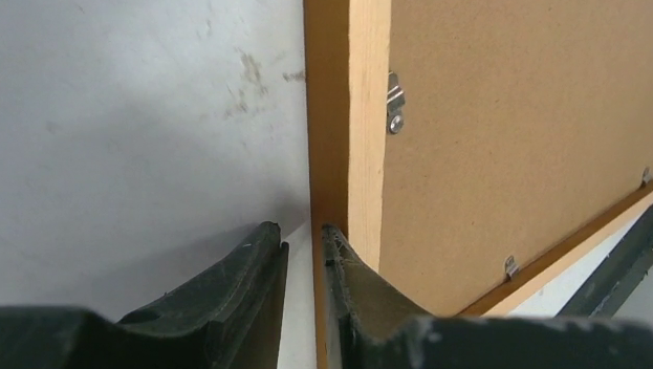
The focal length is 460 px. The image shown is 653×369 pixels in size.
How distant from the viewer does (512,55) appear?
19.2cm

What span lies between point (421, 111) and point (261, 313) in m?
0.101

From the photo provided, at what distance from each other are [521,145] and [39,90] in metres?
0.205

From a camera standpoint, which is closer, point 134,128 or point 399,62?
point 134,128

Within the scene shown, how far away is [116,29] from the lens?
100 mm

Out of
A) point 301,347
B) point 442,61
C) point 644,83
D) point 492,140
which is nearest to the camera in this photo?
point 442,61

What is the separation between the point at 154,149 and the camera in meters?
0.116

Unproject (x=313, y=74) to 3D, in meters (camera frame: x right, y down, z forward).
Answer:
(-0.004, -0.032, 0.134)

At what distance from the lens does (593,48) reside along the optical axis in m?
0.237

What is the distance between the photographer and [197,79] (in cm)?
11.6

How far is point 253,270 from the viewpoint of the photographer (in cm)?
9.9

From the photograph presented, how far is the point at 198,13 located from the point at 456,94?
107 millimetres

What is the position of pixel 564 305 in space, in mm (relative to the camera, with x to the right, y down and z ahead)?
(198, 101, 382)

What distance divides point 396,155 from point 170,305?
109 millimetres

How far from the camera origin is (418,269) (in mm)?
208

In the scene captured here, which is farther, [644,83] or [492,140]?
[644,83]

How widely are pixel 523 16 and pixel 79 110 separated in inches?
6.73

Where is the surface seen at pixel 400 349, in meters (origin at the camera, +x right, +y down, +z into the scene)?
(0.005, 0.012, 0.033)

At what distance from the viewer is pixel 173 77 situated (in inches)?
4.40

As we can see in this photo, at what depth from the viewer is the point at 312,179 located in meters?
0.152

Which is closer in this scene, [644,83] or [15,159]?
[15,159]

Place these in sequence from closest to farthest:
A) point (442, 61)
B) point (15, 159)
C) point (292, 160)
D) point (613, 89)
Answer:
point (15, 159) < point (292, 160) < point (442, 61) < point (613, 89)

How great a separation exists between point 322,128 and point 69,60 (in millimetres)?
70
